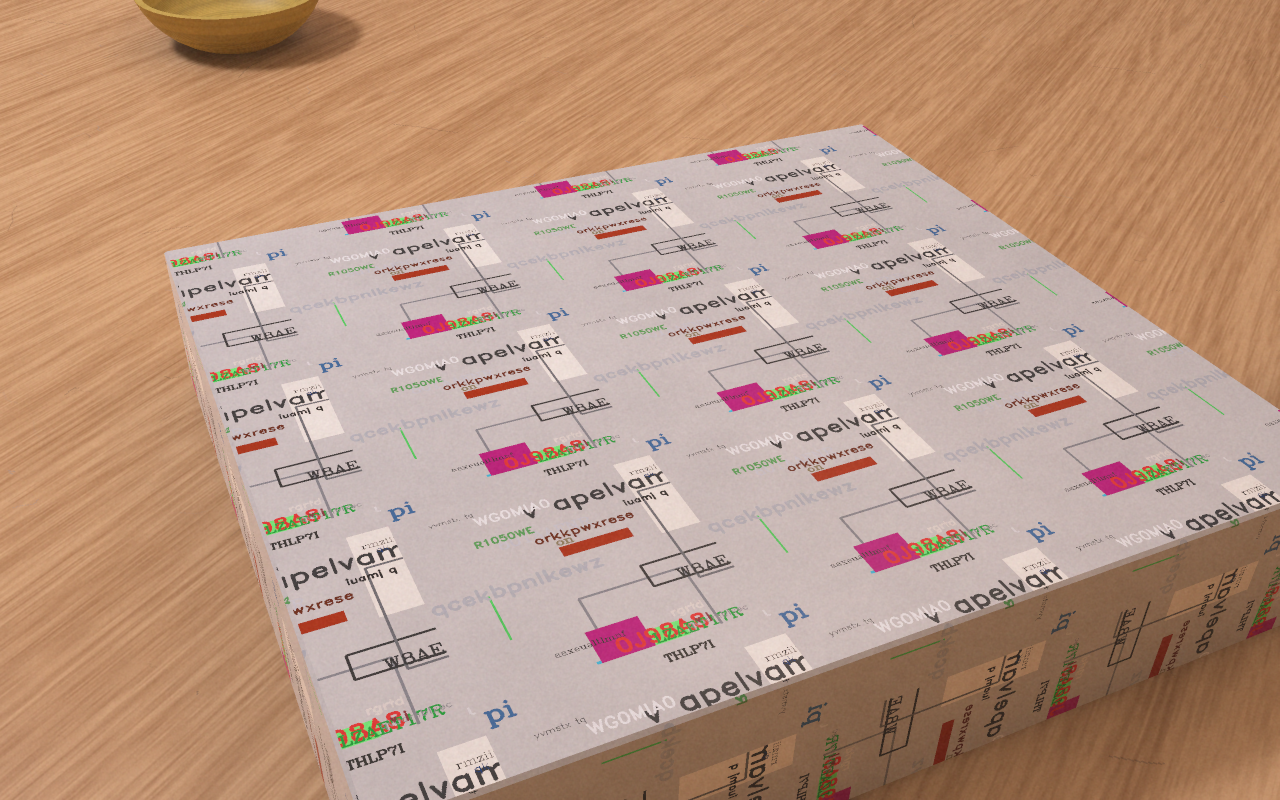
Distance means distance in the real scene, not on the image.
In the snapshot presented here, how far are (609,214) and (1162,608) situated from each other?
0.588 ft

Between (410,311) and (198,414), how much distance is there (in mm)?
77

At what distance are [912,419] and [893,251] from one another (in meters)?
0.078

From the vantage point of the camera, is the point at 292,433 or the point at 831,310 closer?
the point at 292,433

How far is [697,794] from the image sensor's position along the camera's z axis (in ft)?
0.755

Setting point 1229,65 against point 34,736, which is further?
point 1229,65

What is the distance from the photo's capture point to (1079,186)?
0.482m

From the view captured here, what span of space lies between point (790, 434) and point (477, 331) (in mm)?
82

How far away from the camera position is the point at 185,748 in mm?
262

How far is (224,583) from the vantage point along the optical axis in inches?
11.83

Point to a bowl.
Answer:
(230,28)

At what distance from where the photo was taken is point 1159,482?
271 mm

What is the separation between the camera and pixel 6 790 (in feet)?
0.828

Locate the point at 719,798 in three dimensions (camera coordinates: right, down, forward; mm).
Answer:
(14, 72, 234)

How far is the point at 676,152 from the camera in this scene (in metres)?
0.499

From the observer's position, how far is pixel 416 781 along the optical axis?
205 mm

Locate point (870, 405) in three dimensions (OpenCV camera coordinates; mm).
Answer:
(52, 1, 291)

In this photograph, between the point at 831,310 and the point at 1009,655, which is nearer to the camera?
the point at 1009,655
